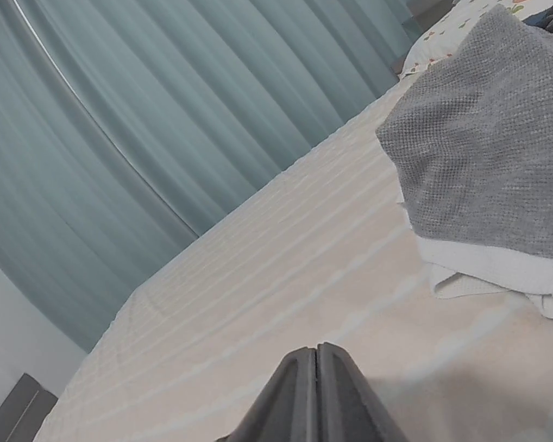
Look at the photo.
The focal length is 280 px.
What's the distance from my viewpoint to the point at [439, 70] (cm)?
around 19 cm
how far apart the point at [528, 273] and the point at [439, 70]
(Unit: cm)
around 18 cm
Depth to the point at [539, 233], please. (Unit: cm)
around 12 cm
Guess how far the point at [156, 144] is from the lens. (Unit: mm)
around 1371 mm
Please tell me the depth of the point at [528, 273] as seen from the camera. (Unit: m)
around 0.12 m
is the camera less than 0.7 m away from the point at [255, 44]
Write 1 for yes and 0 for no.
0
